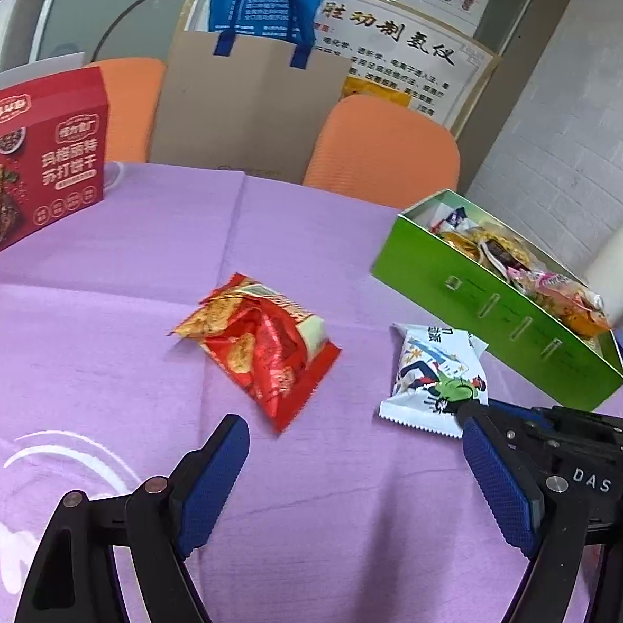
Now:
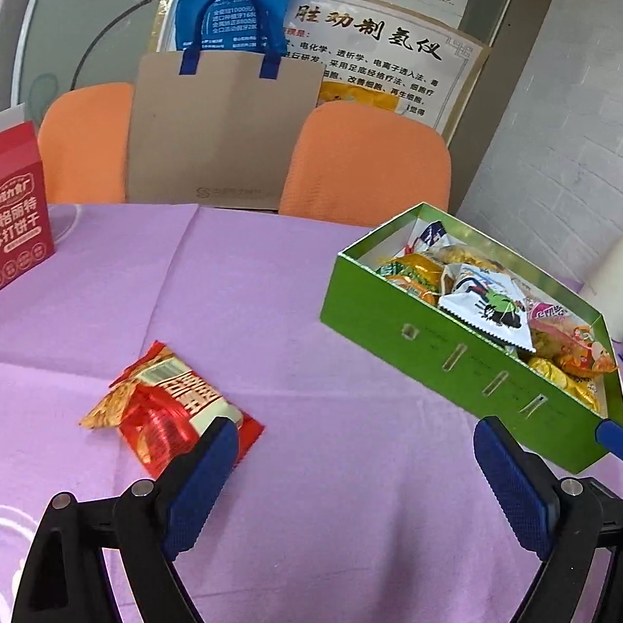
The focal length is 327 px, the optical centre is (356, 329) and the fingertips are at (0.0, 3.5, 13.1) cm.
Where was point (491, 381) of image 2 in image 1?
[517, 326]
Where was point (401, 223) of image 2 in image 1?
[427, 205]
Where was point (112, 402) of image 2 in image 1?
[213, 311]
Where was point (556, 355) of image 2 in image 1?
[561, 316]
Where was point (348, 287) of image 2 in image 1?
[407, 242]
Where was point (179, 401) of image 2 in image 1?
[285, 310]
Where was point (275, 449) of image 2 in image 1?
[352, 368]
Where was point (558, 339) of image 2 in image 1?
[561, 303]
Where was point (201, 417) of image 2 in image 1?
[305, 325]
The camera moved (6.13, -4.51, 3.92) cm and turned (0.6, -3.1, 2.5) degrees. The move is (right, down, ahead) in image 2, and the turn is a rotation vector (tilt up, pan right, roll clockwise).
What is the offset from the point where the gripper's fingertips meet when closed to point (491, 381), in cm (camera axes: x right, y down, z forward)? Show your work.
Match in image 1: (517, 326)
Lens distortion: too large to triangulate
Depth by eye ≈ 22.2 cm
Right of the camera ≈ 9.8 cm
Down from the camera ≈ 3.7 cm
Offset = (right, down, depth) - fingertips = (9.8, 3.7, 22.2) - (0.0, 3.5, 13.1) = (9.8, 0.2, 9.1) cm
Between the fingers? no
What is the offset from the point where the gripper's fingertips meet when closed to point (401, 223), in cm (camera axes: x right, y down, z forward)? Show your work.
Match in image 1: (427, 205)
Lens distortion: too large to triangulate
Depth by eye ≈ 34.3 cm
Right of the camera ≈ 4.9 cm
Down from the camera ≈ -11.7 cm
Offset = (right, down, depth) - fingertips = (4.9, -11.7, 34.3) - (0.0, 3.5, 13.1) = (4.9, -15.2, 21.2) cm
Between the fingers? no
